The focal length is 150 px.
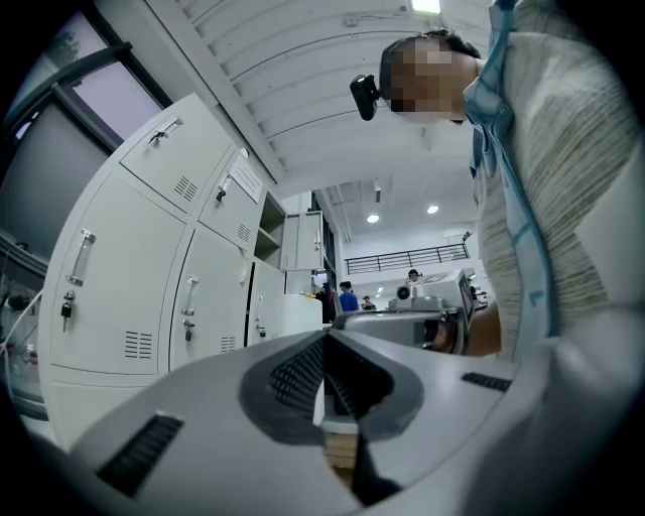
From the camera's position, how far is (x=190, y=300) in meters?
0.317

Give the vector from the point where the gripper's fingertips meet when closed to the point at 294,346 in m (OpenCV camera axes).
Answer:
(-0.027, -0.001, -0.025)

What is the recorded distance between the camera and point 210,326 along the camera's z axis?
14.33 inches

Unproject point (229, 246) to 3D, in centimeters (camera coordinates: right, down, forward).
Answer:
(-33.8, -5.0, 48.3)

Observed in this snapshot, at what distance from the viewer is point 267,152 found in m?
1.391

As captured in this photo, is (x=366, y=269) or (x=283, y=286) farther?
(x=366, y=269)

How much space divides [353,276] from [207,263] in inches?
223.50

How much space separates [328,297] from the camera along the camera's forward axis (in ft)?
8.451

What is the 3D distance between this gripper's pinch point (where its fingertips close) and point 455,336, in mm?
135

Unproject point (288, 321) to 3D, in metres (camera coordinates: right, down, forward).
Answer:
(-0.191, 0.321, 0.751)

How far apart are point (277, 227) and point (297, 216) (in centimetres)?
15.5

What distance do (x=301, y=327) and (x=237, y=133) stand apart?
1.682 meters

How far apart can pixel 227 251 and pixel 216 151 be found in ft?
1.240

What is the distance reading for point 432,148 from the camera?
4.222ft

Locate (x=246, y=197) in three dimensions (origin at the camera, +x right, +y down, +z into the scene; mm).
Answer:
(-340, -276, 586)

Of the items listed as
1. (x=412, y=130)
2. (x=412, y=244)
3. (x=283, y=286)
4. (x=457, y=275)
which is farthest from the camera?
(x=412, y=244)

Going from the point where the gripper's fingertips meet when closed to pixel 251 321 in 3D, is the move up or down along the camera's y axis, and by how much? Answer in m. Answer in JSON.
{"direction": "down", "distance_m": 0.192}

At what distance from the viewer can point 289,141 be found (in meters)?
1.381

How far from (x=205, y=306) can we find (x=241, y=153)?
64.1 centimetres

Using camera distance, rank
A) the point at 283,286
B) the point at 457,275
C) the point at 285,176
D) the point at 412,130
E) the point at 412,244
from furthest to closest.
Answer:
the point at 412,244, the point at 285,176, the point at 412,130, the point at 283,286, the point at 457,275

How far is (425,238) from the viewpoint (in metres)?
5.801

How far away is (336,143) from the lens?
1.414 metres

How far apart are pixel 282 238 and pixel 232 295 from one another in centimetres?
52.3

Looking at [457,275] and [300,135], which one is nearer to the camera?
[457,275]

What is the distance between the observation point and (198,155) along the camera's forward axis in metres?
0.346

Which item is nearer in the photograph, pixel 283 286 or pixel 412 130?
pixel 283 286

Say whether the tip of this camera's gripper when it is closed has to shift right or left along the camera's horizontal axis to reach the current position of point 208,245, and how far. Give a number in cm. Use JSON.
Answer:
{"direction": "left", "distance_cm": 36.7}
